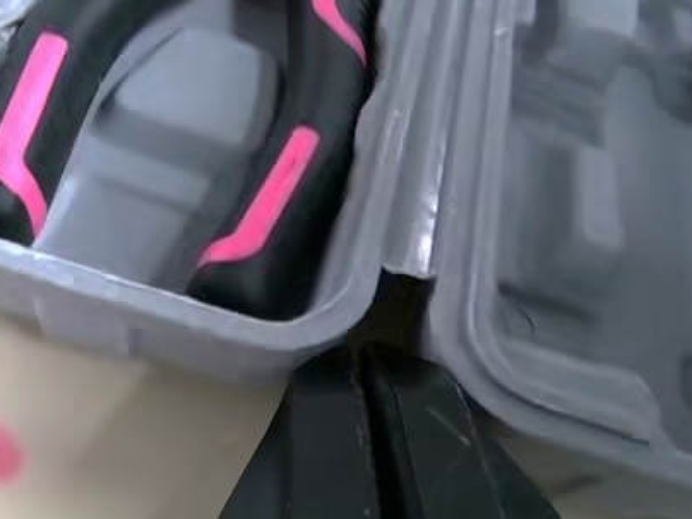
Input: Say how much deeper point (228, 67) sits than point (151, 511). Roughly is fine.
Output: by 0.03 m
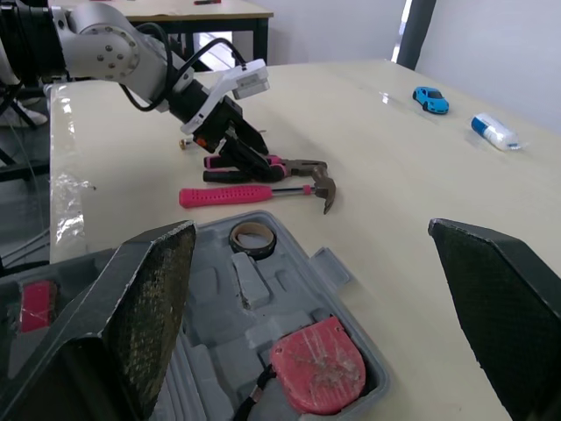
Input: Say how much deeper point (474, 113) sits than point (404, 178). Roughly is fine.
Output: by 0.23 m
